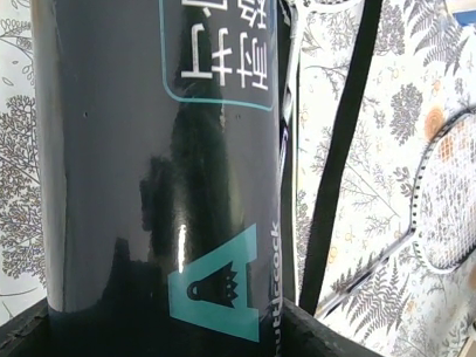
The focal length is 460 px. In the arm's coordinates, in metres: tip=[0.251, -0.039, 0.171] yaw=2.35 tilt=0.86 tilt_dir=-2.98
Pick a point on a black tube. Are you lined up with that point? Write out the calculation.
Black tube: at (149, 138)
Where the gripper would land if it went straight down: (167, 307)
Gap right in the picture ≈ -0.028 m
Gap up in the picture ≈ 0.053 m
Picture right, in the arm's axes = (cos(yaw), sin(yaw)) = (cos(2.35), sin(2.35)) = (-0.703, 0.711)
Picture up, in the arm's axes = (-sin(yaw), cos(yaw)) = (-0.711, -0.703)
Move = gap right * picture right + gap up * picture up = -0.028 * (-0.703, 0.711) + 0.053 * (-0.711, -0.703) = (-0.018, -0.057) m
Goal = tip + move = (0.251, -0.039) + (-0.018, -0.057) = (0.233, -0.096) m
Length of the move = sqrt((-0.018)^2 + (-0.057)^2) = 0.060 m
Lined up (within 0.02 m)? 0.060 >= 0.02, so no
